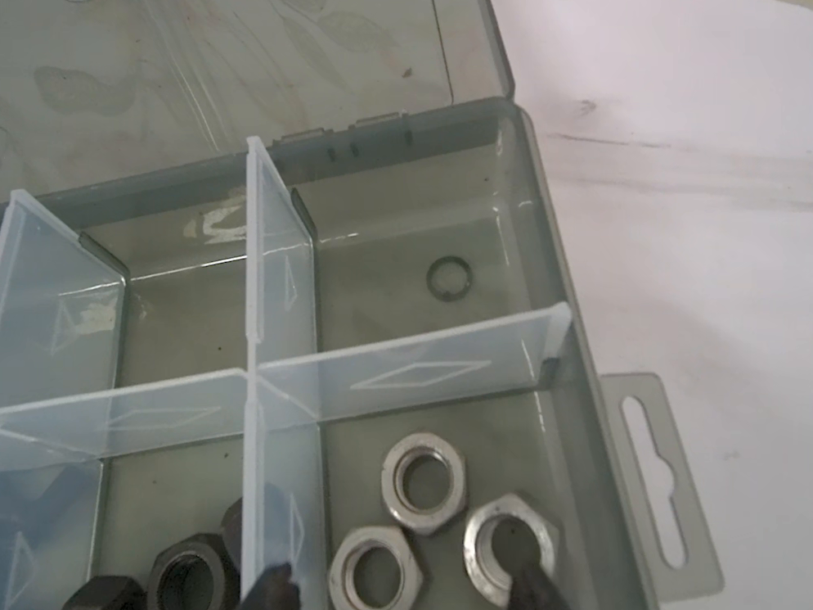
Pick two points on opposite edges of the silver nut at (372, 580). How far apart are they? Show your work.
True size ≈ 2.4 cm
Opposite edges: (329, 580), (424, 580)
Size in the image = 424 − 329 = 95 px
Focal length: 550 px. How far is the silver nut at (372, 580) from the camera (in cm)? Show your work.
Depth = focal length × true size ÷ size in the image = 550 × 2.4 ÷ 95 = 13.9 cm
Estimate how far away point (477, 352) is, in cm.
13.0
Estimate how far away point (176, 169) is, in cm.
16.6
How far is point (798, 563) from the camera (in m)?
0.141
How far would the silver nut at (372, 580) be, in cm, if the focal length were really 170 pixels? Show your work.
Depth = focal length × true size ÷ size in the image = 170 × 2.4 ÷ 95 = 4.3 cm
